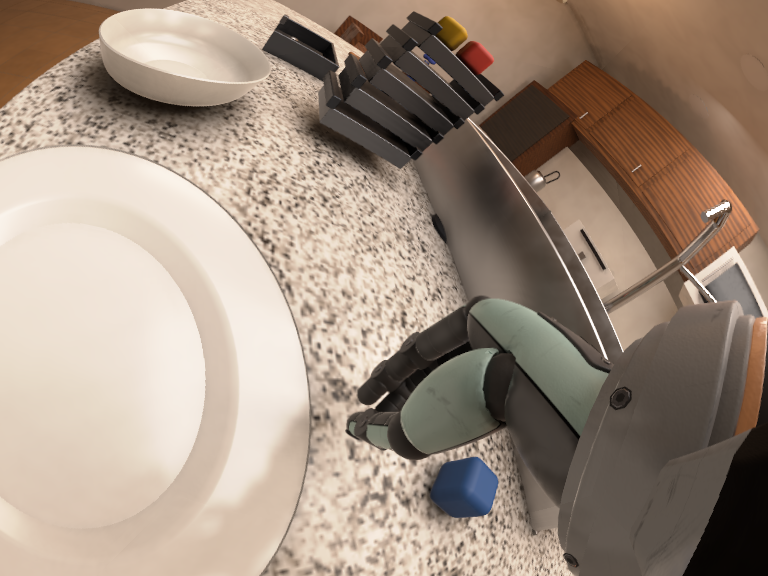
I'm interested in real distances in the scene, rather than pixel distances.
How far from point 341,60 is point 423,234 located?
62.9cm

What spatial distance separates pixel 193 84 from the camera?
0.165 metres

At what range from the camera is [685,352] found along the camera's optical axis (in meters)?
0.028

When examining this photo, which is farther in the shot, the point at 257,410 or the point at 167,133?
the point at 167,133

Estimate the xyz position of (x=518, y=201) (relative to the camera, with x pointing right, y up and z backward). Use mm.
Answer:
(167, 108, -347)

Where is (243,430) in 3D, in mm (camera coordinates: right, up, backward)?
(-65, -66, -121)

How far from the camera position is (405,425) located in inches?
3.46

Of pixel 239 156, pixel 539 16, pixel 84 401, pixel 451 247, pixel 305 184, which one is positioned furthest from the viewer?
pixel 539 16

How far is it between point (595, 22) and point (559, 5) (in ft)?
1.586

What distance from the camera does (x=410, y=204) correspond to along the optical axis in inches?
16.31

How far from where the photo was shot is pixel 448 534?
175mm

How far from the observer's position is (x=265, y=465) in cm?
11.8

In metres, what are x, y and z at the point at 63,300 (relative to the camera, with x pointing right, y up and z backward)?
(-0.155, -0.006, -0.090)

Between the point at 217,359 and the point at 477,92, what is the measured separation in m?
0.405

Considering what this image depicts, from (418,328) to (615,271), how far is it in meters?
2.839

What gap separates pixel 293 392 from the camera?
148 millimetres

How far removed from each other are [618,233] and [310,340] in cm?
307.7

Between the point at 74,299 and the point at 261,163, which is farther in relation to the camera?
the point at 261,163

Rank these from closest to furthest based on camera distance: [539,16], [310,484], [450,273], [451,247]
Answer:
1. [310,484]
2. [450,273]
3. [451,247]
4. [539,16]

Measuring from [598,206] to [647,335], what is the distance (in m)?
3.257

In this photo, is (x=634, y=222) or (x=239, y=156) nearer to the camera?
(x=239, y=156)

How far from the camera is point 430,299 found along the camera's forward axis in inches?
12.61

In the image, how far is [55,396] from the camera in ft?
0.232
